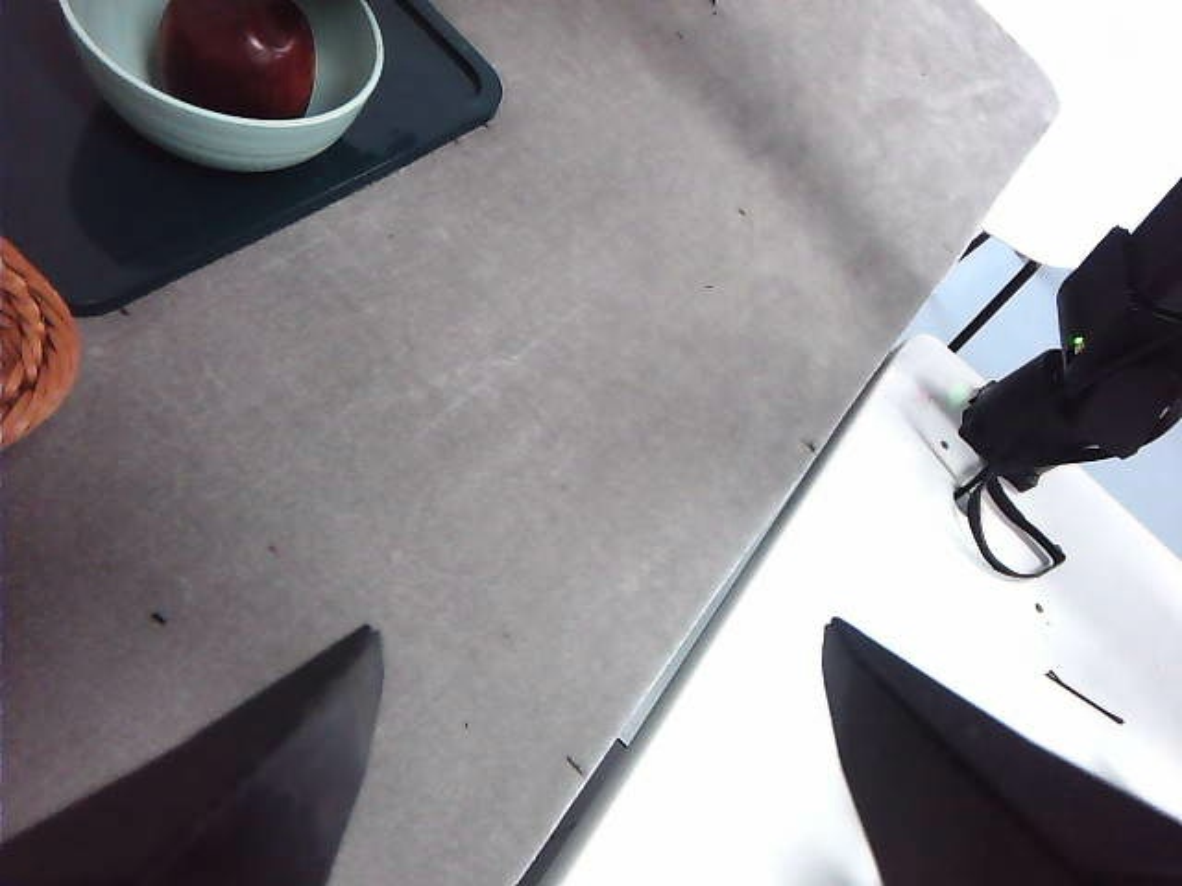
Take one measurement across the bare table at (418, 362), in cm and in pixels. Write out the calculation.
True size ≈ 25.9 cm
Endpoints: (253, 245), (723, 578)
Size in pixels = sqrt((723 - 253)^2 + (578 - 245)^2) = 576 px
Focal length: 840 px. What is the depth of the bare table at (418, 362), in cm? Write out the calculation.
Depth = focal length * true size / size in pixels = 840 * 25.9 / 576 = 37.8 cm
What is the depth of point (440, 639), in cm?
32.6
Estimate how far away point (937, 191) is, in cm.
64.4
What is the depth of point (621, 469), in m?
0.399
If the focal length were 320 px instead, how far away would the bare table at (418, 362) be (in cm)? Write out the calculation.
Depth = focal length * true size / size in pixels = 320 * 25.9 / 576 = 14.4 cm
